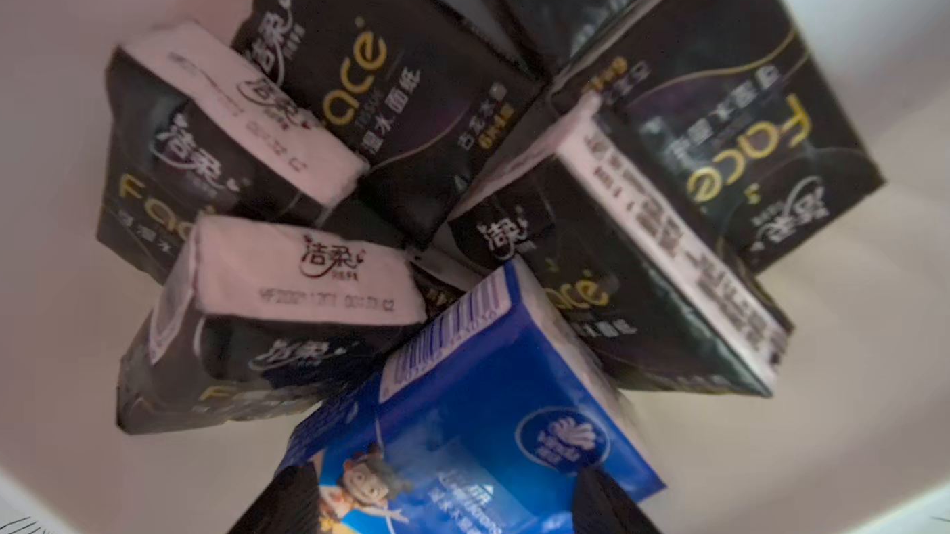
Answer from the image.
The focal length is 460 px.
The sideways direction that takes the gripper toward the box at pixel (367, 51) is left.
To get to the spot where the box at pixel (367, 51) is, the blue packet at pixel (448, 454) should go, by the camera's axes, 1.7cm to the left, 7.7cm up and 0.5cm forward.
